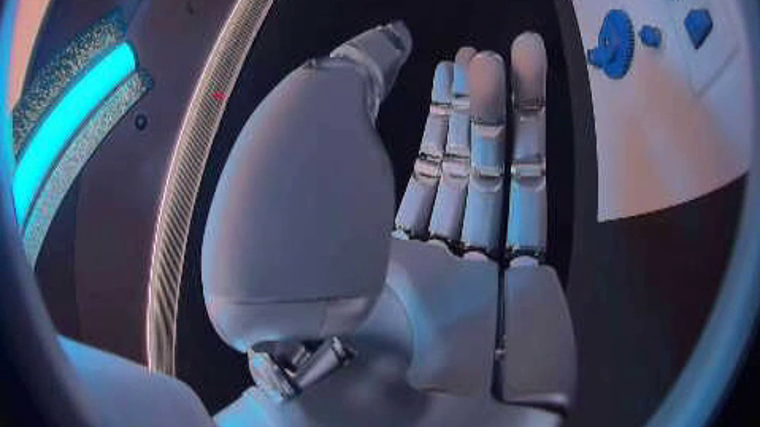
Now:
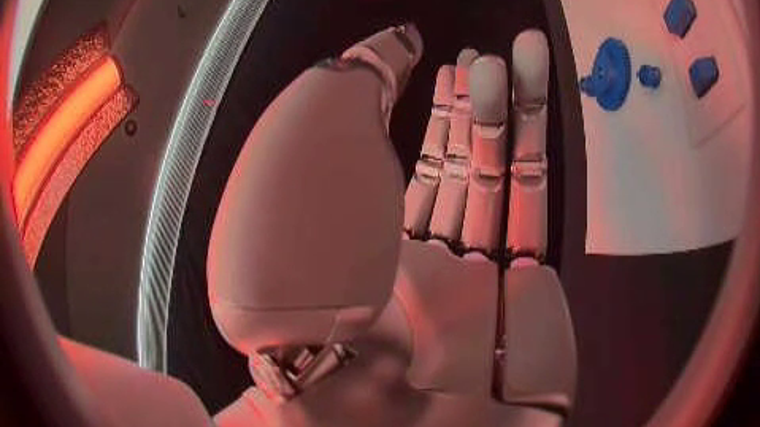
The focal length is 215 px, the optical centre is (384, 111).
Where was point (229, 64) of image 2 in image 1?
[237, 58]
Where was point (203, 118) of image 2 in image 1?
[215, 108]
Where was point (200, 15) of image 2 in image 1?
[208, 10]
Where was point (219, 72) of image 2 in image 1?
[228, 66]
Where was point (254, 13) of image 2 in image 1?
[262, 8]
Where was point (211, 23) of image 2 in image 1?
[220, 18]
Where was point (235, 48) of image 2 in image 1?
[243, 43]
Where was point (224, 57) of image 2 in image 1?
[232, 52]
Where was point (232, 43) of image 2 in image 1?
[240, 38]
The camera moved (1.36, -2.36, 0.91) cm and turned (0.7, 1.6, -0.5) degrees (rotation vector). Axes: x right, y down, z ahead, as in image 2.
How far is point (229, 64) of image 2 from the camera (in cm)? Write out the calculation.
Same point in image 1: (237, 58)
Lens distortion: too large to triangulate
Depth by eye: about 116.8 cm
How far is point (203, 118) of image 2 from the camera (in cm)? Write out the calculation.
Same point in image 1: (215, 108)
Lens distortion: too large to triangulate
Depth by eye: about 106.2 cm
